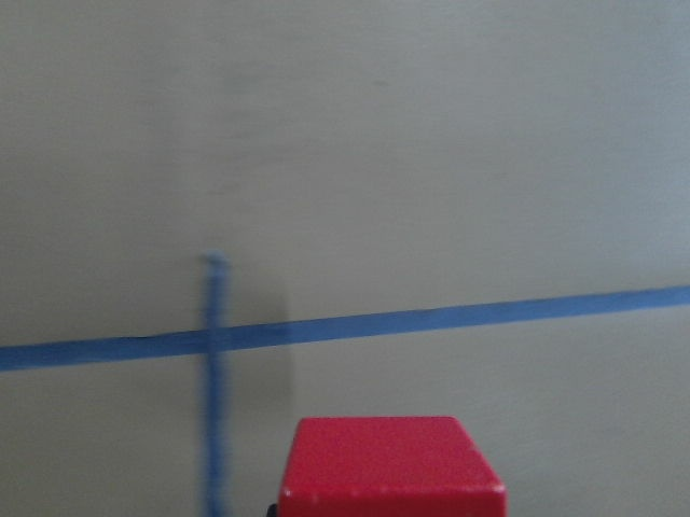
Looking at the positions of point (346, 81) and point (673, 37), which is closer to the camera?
point (346, 81)

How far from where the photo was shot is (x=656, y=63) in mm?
265

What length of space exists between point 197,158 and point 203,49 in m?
0.05

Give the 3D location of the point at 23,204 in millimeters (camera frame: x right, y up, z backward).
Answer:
(-132, 24, -205)

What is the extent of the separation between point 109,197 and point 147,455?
0.11 m

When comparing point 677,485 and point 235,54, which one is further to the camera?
point 677,485

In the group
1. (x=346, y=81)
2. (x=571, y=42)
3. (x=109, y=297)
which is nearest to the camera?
(x=109, y=297)

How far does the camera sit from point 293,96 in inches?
8.93

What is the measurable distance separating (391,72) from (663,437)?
0.759 feet

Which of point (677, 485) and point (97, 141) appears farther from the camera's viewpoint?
point (677, 485)

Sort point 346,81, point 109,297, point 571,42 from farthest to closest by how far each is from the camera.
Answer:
point 571,42, point 346,81, point 109,297

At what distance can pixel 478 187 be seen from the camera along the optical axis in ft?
0.80

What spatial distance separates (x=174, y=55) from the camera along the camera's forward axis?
217 mm

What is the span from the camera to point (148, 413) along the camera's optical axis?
21.1 centimetres

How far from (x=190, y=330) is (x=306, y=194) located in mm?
78

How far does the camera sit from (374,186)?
23.3 cm

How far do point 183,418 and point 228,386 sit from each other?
0.073ft

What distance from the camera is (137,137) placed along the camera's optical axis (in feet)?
0.70

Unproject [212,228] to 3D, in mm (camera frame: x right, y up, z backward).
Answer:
(-58, 14, -218)

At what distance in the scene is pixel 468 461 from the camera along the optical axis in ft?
0.47

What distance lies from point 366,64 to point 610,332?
180 millimetres

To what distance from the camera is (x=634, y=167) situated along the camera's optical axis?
0.26 metres

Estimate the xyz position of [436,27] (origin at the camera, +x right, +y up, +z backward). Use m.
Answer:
(0.044, 0.113, -0.241)
